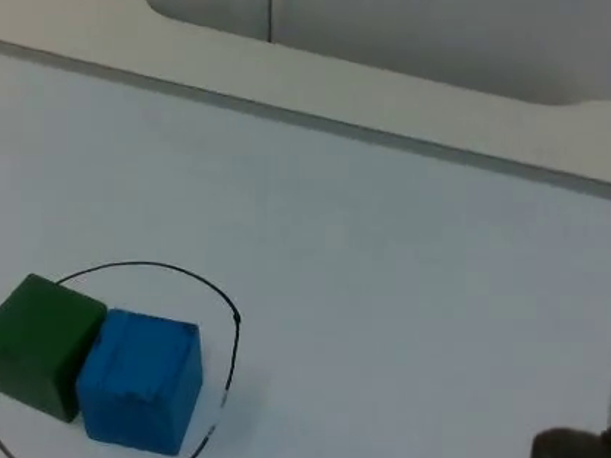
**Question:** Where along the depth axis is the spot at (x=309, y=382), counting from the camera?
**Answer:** Approx. 48.8 cm.

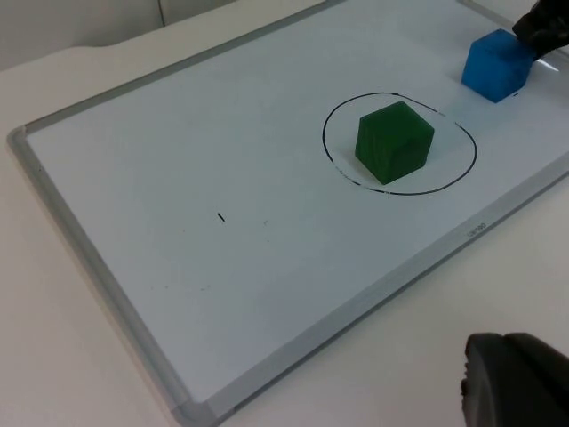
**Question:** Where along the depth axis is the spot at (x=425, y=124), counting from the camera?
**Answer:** Approx. 49.7 cm.

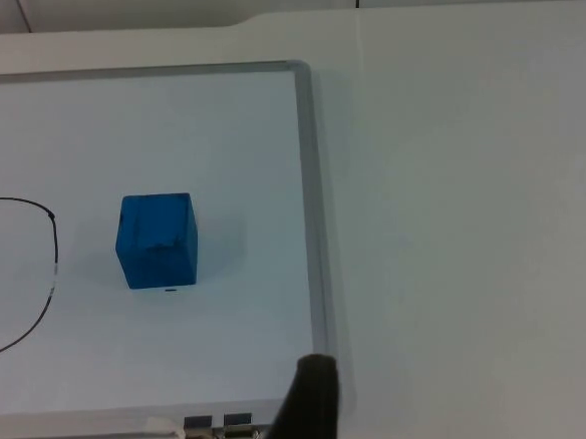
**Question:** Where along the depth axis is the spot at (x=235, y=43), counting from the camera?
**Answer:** Approx. 67.7 cm.

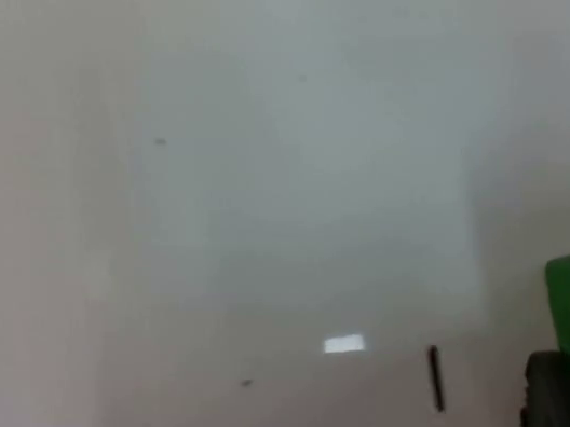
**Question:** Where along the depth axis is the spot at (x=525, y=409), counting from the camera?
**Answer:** Approx. 11.9 cm.

